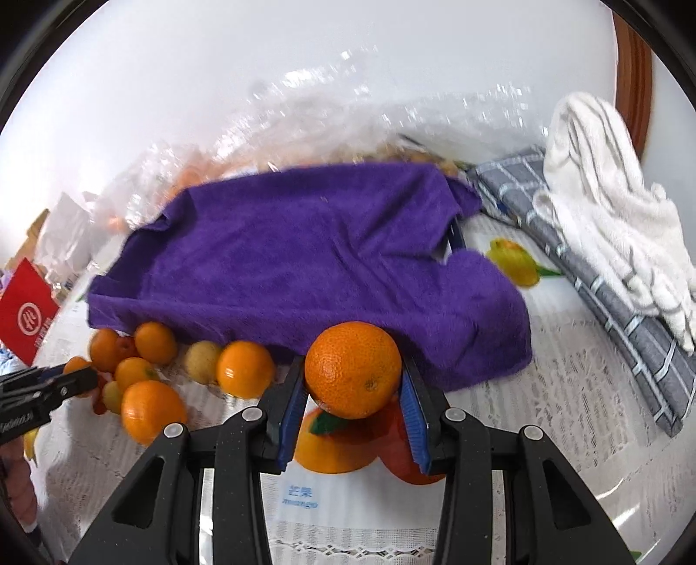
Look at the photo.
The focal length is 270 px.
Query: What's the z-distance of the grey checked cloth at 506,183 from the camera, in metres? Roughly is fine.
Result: Roughly 0.22 metres
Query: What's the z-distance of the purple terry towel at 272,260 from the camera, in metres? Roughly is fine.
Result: Roughly 0.22 metres
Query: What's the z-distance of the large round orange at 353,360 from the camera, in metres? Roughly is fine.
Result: Roughly 0.10 metres
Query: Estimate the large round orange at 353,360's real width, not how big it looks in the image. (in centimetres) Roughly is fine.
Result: Roughly 4 centimetres
